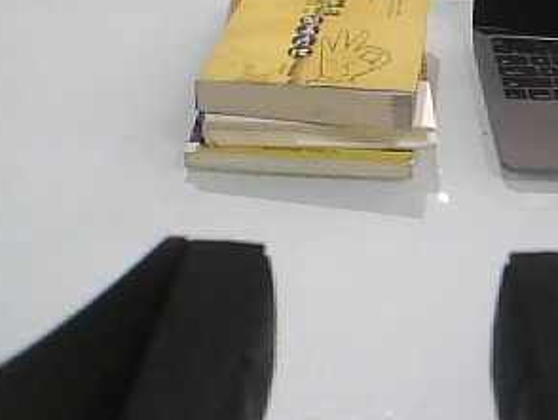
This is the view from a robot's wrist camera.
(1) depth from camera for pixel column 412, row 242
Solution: 0.576 metres.
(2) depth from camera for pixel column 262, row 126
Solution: 0.622 metres.
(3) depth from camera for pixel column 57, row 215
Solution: 0.604 metres.
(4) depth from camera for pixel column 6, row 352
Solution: 0.516 metres.
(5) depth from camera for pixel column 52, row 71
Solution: 0.744 metres.
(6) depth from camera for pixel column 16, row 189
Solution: 0.625 metres.
